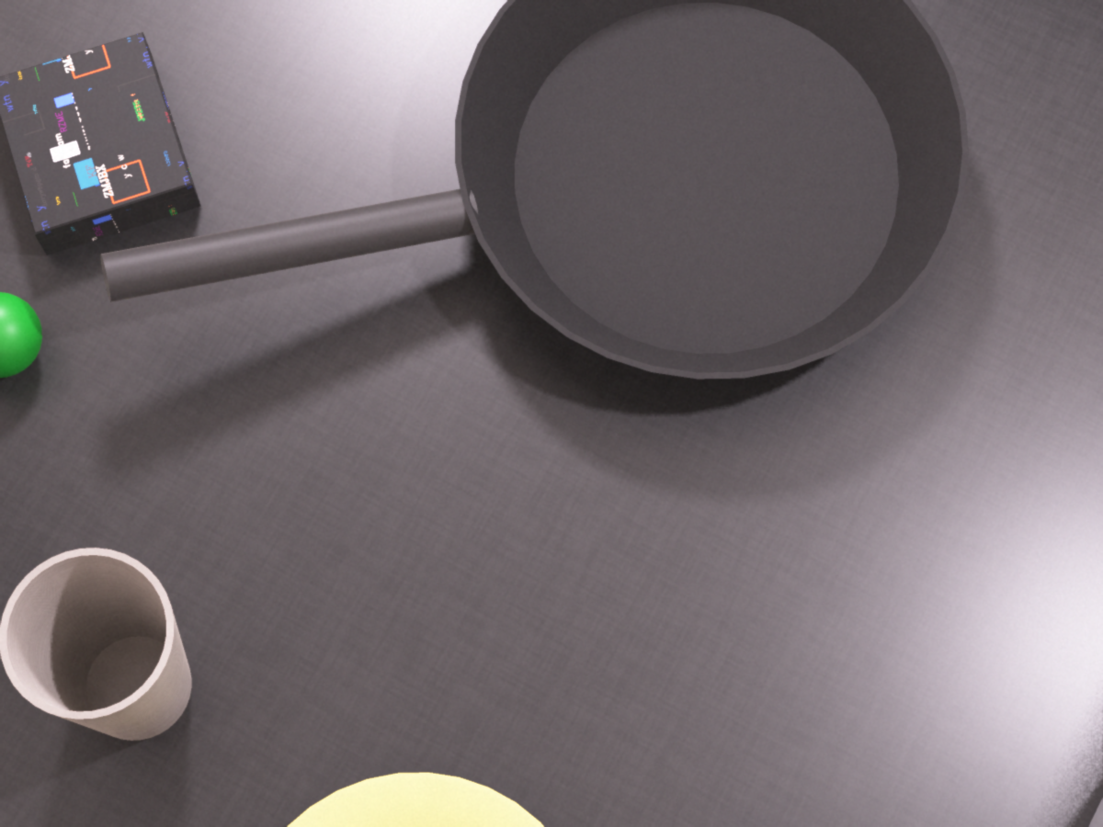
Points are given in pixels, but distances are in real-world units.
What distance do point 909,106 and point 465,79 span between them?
0.214m

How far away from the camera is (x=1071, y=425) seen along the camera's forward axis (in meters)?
1.047

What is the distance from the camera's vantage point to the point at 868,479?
3.414 ft

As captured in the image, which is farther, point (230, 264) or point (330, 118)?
point (330, 118)

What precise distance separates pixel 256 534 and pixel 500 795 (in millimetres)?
169

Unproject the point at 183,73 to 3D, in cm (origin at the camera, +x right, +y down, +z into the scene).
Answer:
(-18.2, -16.9, 111.1)

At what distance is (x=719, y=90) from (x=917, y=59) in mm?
98

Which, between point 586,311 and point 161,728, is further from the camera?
point 586,311

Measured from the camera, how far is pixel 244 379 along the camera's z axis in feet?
3.476

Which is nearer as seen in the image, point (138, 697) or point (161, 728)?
point (138, 697)

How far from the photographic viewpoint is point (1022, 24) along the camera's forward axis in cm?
111.4

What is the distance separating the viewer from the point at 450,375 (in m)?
1.059

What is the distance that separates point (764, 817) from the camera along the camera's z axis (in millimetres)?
992

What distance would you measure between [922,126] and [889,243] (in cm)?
5.9

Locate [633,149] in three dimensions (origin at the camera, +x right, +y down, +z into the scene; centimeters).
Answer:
(4.0, -12.8, 109.0)

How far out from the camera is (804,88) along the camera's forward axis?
1100 mm

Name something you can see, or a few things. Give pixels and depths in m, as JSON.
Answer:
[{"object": "cup", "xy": [96, 644], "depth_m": 1.006}, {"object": "pan", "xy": [670, 179], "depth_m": 1.085}]

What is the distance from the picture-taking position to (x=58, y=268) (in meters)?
1.079
